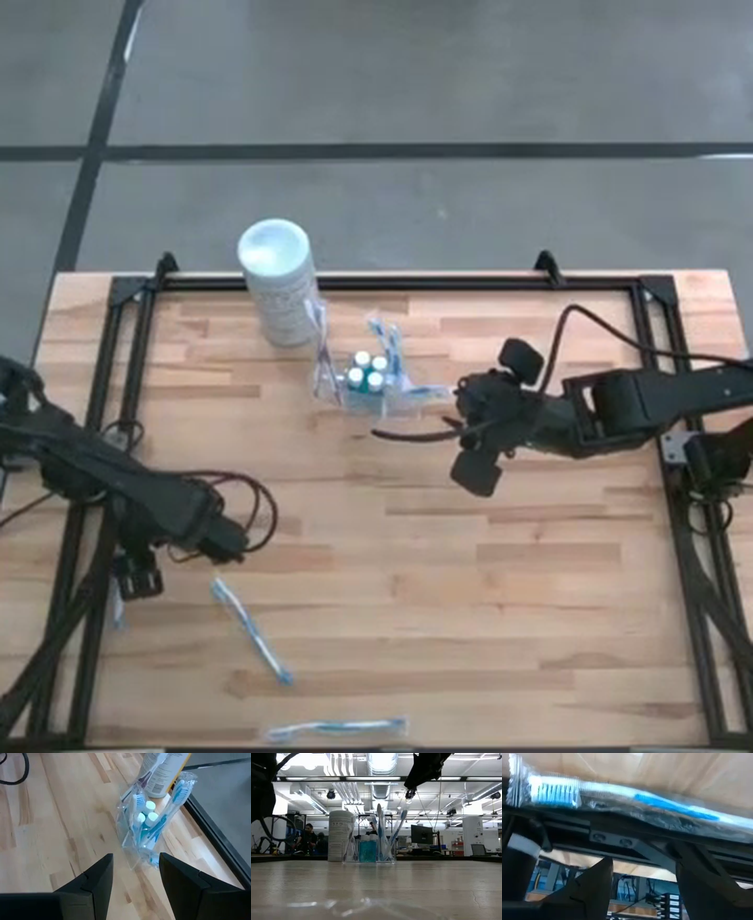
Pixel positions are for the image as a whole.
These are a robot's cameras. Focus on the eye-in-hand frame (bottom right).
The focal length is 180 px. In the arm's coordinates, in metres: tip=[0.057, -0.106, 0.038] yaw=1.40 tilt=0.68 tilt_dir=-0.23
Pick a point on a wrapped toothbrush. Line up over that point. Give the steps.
Wrapped toothbrush: pixel (643, 803)
Where the gripper would land: (644, 827)
Gap right in the picture ≈ -0.003 m
Gap up in the picture ≈ 0.015 m
Picture right, in the arm's axes = (cos(yaw), sin(yaw)) = (cos(1.40), sin(1.40)) = (0.170, 0.985)
Picture up, in the arm's axes = (-sin(yaw), cos(yaw)) = (-0.985, 0.170)
Move = gap right × picture right + gap up × picture up = -0.003 × (0.170, 0.985) + 0.015 × (-0.985, 0.170) = (-0.015, 0.000) m
Target = tip + move = (0.057, -0.106) + (-0.015, 0.000) = (0.042, -0.106) m
Length of the move = √((-0.015)² + 0.000²) = 0.015 m
Lined up before the move (within 0.02 m)? 0.015 < 0.02, so yes
